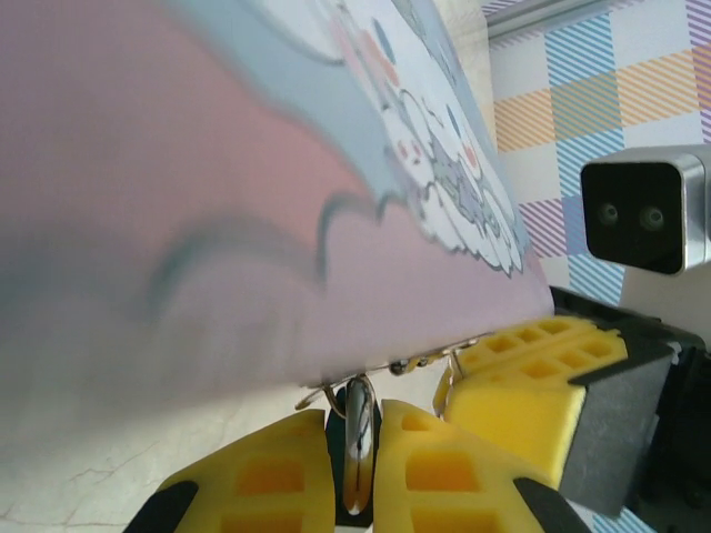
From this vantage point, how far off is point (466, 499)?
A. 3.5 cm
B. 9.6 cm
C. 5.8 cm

C.

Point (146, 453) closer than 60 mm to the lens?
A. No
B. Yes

A.

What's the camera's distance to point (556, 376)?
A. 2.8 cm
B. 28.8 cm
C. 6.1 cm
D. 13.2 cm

D.

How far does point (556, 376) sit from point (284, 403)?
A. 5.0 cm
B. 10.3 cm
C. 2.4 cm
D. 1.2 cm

B.

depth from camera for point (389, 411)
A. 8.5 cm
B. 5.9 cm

A.

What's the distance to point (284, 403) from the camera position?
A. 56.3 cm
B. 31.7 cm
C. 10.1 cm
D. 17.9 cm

D.

